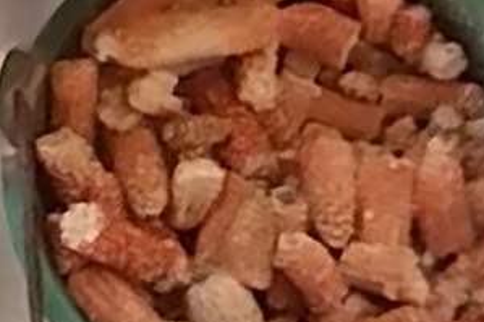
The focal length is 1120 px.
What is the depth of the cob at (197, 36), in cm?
61.9
